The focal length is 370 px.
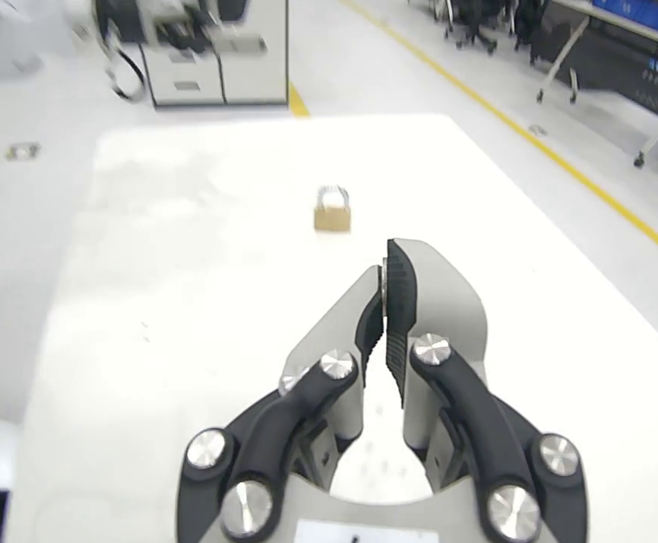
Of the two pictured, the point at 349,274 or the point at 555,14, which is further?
the point at 555,14

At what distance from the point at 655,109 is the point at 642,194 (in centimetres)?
83.3

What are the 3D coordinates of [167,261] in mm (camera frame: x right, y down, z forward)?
(-172, -10, 418)

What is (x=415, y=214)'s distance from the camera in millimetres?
480

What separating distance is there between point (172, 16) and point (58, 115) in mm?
2400

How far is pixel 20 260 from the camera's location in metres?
1.449

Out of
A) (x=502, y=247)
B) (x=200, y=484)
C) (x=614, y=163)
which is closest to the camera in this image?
(x=200, y=484)

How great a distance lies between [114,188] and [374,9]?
16.549 ft

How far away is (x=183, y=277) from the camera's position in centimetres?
40.2

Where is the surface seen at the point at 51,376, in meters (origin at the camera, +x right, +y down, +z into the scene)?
(-0.233, 0.090, 0.325)

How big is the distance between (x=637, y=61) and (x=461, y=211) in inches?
120.52

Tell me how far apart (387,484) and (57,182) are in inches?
81.16

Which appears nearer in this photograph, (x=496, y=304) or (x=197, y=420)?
(x=197, y=420)

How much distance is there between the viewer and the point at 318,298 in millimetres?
381

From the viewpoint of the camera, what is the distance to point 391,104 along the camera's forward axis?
2.573m

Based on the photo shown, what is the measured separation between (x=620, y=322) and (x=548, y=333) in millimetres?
93

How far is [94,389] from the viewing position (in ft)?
1.039

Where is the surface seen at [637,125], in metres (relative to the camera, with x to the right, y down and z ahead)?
(2.532, -1.194, 2.622)

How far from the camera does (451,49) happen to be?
3.664m

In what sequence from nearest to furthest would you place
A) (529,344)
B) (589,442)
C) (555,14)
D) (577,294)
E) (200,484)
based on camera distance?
1. (200,484)
2. (589,442)
3. (529,344)
4. (577,294)
5. (555,14)

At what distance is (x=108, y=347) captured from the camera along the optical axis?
13.55 inches

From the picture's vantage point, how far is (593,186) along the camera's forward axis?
1995 mm

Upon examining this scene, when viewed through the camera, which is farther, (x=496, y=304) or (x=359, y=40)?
(x=359, y=40)
